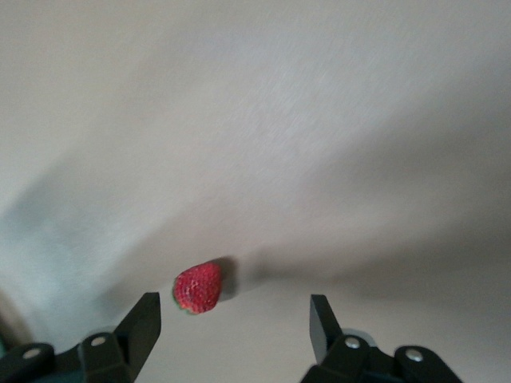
The true width of the red strawberry at (x=197, y=286) is 0.03 meters.
Relative to the camera, the red strawberry at (x=197, y=286) sits at a depth of 0.19 meters.
